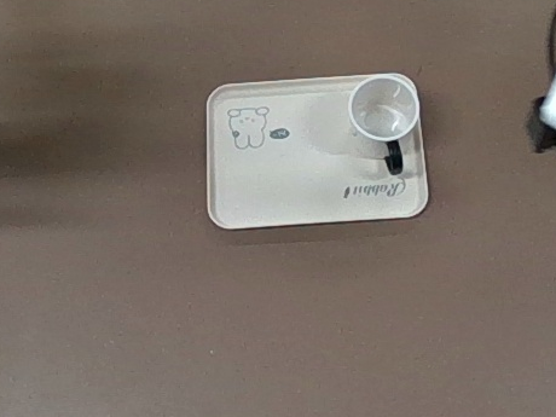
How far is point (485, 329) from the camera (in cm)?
104.4
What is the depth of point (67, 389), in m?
1.03
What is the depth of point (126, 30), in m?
1.22
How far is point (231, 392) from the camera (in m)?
1.02
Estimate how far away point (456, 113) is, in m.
1.15
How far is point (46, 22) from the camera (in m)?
1.23
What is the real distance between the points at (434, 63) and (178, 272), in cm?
48.0
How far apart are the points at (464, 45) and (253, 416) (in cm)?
60.9
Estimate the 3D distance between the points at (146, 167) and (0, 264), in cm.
23.6
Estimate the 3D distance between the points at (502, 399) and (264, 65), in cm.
57.3
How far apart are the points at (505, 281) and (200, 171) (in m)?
0.45
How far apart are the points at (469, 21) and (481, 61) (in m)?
0.07
